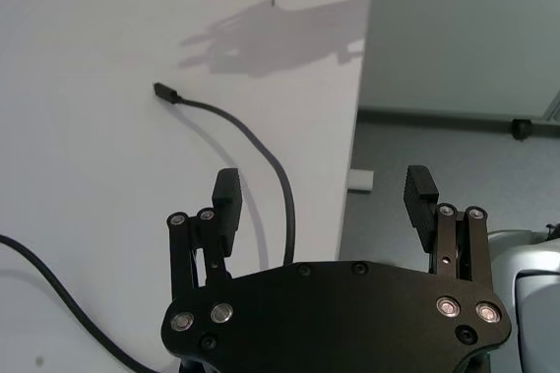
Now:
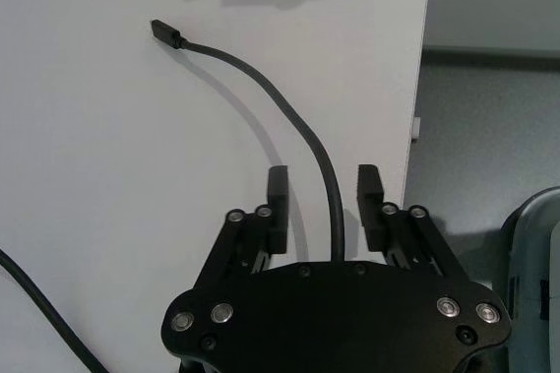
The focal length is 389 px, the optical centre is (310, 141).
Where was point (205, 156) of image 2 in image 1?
[197, 183]
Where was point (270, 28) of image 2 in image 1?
[247, 90]
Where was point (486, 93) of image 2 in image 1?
[430, 149]
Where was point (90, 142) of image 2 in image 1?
[103, 174]
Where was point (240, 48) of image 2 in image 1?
[224, 105]
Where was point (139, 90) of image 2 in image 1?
[143, 134]
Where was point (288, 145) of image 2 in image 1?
[261, 174]
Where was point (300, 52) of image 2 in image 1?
[270, 108]
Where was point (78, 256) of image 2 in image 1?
[95, 259]
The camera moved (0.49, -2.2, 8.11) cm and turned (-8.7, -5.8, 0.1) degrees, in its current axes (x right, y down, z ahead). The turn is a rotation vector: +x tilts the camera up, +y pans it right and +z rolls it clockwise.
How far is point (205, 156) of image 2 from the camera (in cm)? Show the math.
In image 1: (197, 183)
Lens distortion: small
With the camera's turn undone = (197, 183) rotated by (8.7, 5.8, -0.1) degrees = (239, 124)
Parallax in x = 239 - 205 = 34 px
Pixels from centre = 239 - 310 = -71 px
Depth = (focal length * move right - pixels from centre * move ahead) / parallax = (389 * 0.49 - (-71) * 8.11) / 34 = (190.61 - (-575.81)) / 34 = 766.42 / 34 = 22.5 cm
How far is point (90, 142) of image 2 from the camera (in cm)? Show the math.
In image 1: (103, 174)
Lens distortion: small
With the camera's turn undone = (103, 174) rotated by (8.7, 5.8, -0.1) degrees = (151, 115)
Parallax in x = 151 - 90 = 61 px
Pixels from centre = 151 - 310 = -159 px
Depth = (focal length * move right - pixels from centre * move ahead) / parallax = (389 * 0.49 - (-159) * 8.11) / 61 = (190.61 - (-1289.49)) / 61 = 1480.1 / 61 = 24.3 cm
